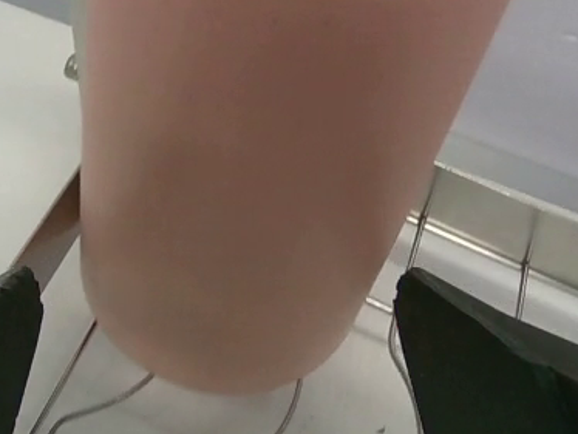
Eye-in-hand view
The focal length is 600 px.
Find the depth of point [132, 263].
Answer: Maybe 13.1 centimetres.
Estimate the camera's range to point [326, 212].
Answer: About 11.0 centimetres.
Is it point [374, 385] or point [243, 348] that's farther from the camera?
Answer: The farther one is point [374, 385].
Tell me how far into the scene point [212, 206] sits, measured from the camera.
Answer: It's roughly 10.7 centimetres from the lens.
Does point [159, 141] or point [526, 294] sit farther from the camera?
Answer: Point [526, 294] is more distant.
